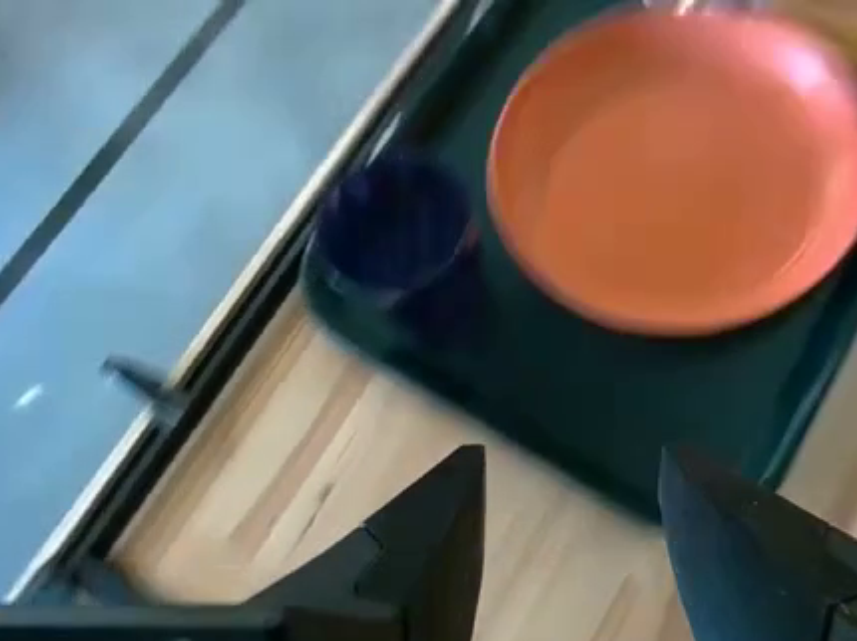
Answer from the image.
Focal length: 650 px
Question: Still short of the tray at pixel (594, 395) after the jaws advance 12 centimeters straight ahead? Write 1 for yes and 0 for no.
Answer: 1

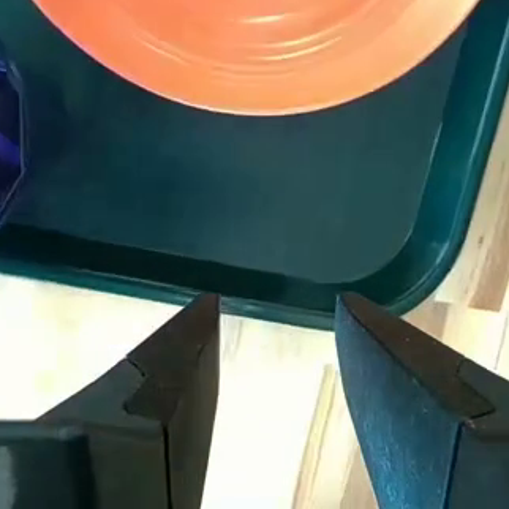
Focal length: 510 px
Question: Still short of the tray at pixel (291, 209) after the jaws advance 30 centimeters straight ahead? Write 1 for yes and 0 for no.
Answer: 0

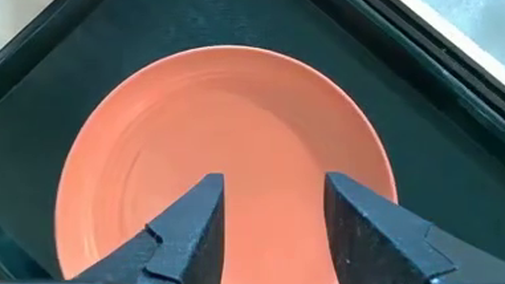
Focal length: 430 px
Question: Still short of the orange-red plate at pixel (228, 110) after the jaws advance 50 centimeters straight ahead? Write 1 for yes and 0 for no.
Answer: 0

